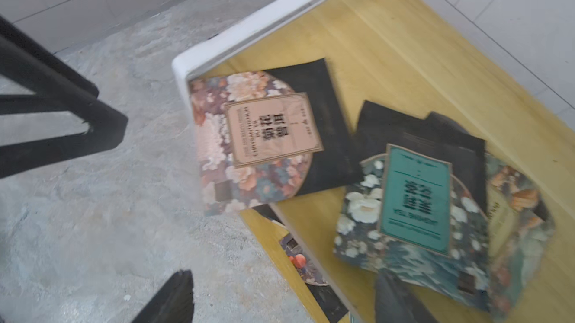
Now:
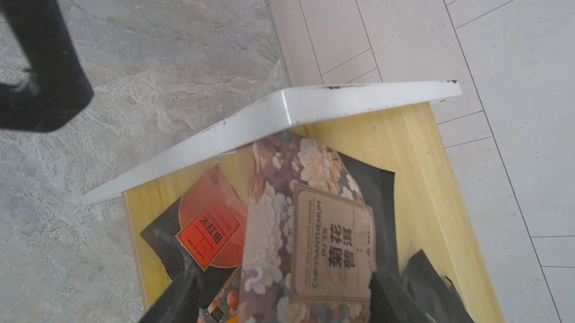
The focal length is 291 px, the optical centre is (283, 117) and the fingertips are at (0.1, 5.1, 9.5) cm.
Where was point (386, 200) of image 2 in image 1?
[322, 82]
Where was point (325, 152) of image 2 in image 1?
[251, 75]
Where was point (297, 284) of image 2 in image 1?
[239, 157]
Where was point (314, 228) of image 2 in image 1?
[246, 124]
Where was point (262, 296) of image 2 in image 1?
[215, 170]
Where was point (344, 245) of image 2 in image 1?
[275, 125]
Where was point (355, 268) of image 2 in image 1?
[290, 135]
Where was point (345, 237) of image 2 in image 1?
[276, 119]
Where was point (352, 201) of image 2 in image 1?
[280, 95]
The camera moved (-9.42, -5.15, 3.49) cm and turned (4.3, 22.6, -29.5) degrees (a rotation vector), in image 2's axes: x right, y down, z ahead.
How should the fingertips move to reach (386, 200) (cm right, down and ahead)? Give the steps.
Match in image 1: (322, 82)
Lens distortion: small
Corrected for the turn = (322, 82) rotated by (-4.3, -22.6, 29.5) degrees = (217, 97)
Parallax in x = 217 − 386 = -169 px
Pixels from centre = 217 − 283 = -66 px
Depth = (focal length × move right − pixels from centre × move ahead) / parallax = (291 × (-9.42) − (-66) × 3.49) / (-169) = (-2741.22 − (-230.34)) / (-169) = -2510.88 / (-169) = 14.9 cm
Right of the camera ≈ 5.3 cm
Down from the camera ≈ 4.0 cm
Offset = (right, down, depth) − fingertips = (5.3, 4.0, 14.9) − (0.1, 5.1, 9.5) = (5.2, -1.1, 5.4) cm
Would the fingertips close on that exact spot? no
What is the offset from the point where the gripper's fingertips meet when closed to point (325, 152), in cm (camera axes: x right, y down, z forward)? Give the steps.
Match in image 1: (251, 75)
Lens distortion: small
Corrected for the turn = (251, 75) rotated by (-4.3, -22.6, 29.5) degrees = (153, 50)
Parallax in x = 153 − 325 = -172 px
Pixels from centre = 153 − 283 = -130 px
Depth = (focal length × move right − pixels from centre × move ahead) / parallax = (291 × (-9.42) − (-130) × 3.49) / (-172) = (-2741.22 − (-453.7)) / (-172) = -2287.52 / (-172) = 13.3 cm
Right of the camera = (x − centre x) × depth / focal length = (325 − 283) × 13.3 / 291 = 1.9 cm
Down from the camera = (y − centre y) × depth / focal length = (152 − 117) × 13.3 / 291 = 1.6 cm
Offset = (right, down, depth) − fingertips = (1.9, 1.6, 13.3) − (0.1, 5.1, 9.5) = (1.8, -3.5, 3.8) cm
Would the fingertips close on that exact spot? no
